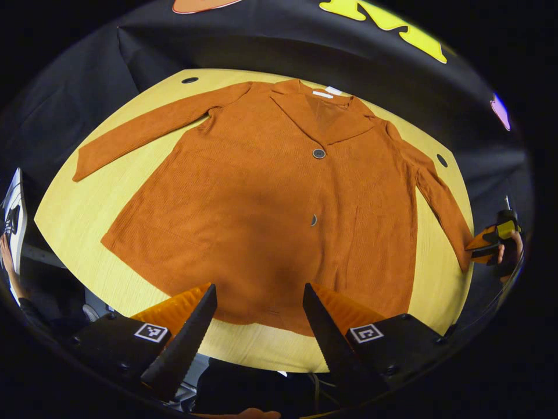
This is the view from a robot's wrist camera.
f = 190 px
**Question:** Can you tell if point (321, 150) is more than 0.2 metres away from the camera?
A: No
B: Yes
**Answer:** B

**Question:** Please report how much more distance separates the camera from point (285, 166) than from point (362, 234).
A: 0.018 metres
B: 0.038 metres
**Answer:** B

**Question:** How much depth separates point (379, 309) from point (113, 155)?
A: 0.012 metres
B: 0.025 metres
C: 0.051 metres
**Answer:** C

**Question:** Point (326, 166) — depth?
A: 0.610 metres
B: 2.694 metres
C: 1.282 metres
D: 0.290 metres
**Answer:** D

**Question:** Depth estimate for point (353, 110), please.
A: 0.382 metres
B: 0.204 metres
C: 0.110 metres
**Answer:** A

